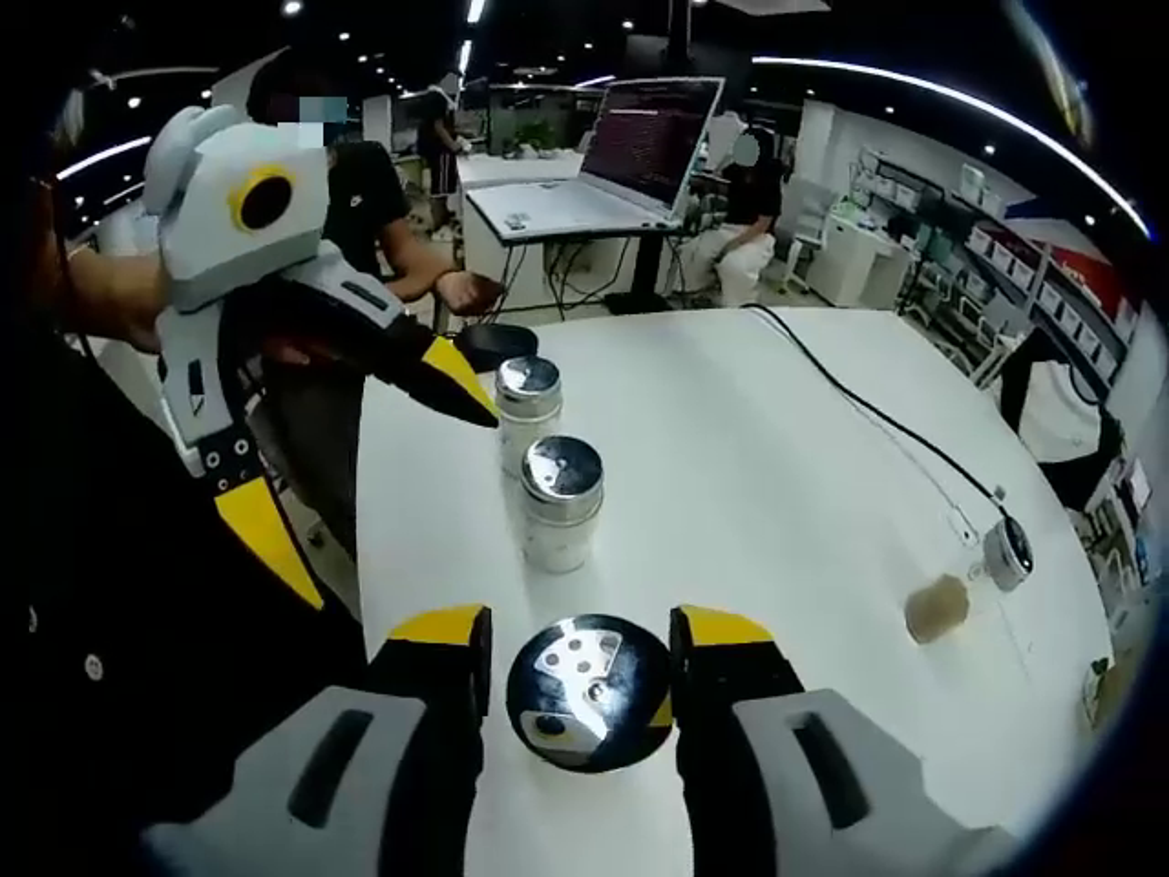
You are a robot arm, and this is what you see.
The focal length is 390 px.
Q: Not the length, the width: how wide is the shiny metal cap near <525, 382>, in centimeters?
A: 4.1 centimeters
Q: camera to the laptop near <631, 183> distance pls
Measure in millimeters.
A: 524 millimeters
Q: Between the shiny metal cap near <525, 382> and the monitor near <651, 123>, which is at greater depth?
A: the monitor
